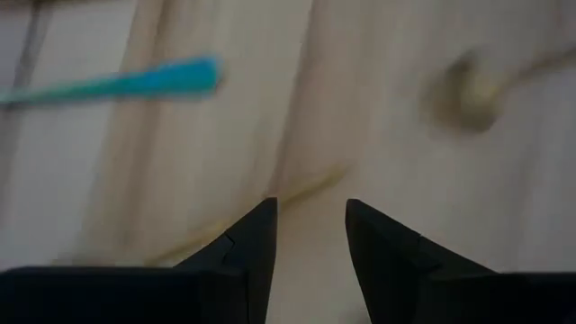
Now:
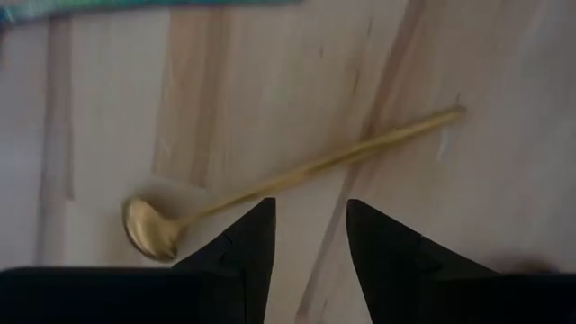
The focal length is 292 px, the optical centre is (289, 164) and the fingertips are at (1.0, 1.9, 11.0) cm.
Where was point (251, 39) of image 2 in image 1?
[177, 121]
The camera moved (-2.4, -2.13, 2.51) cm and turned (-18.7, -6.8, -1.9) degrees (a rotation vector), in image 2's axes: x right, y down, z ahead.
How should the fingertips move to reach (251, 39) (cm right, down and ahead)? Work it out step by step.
Match in image 1: (177, 121)
Lens distortion: small
Without the rotation = (177, 121) rotated by (18.7, 6.8, 1.9) degrees = (209, 15)
Disparity in x = 209 - 251 = -42 px
Pixels from centre = 209 - 289 = -80 px
Depth = (focal length * move right - pixels from centre * move ahead) / disparity = (292 * (-2.4) - (-80) * 2.51) / (-42) = (-700.8 - (-200.8)) / (-42) = -500 / (-42) = 11.9 cm
Right of the camera = (x - centre x) * depth / focal length = (251 - 289) * 11.9 / 292 = -1.5 cm
Down from the camera = (y - centre y) * depth / focal length = (39 - 164) * 11.9 / 292 = -5.1 cm
Offset = (right, down, depth) - fingertips = (-1.5, -5.1, 11.9) - (1.0, 1.9, 11.0) = (-2.5, -7.0, 0.9) cm
Between the fingers? no
